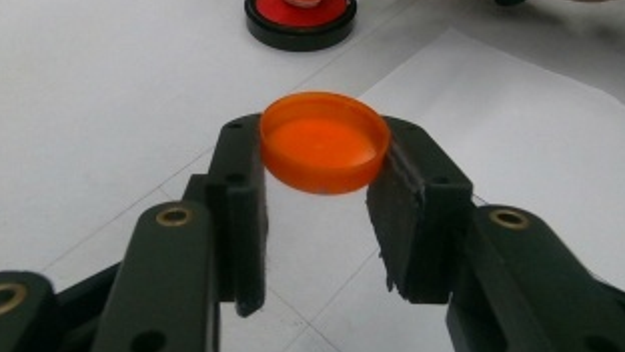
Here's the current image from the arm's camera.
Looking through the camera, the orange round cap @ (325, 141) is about 112 mm away.
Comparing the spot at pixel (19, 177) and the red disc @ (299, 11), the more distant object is the red disc @ (299, 11).
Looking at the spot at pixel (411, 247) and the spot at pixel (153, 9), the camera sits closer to the spot at pixel (411, 247).
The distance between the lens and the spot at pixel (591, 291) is 64 mm.
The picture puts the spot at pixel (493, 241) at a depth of 74 mm.
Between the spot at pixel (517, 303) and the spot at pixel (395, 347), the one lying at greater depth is the spot at pixel (395, 347).
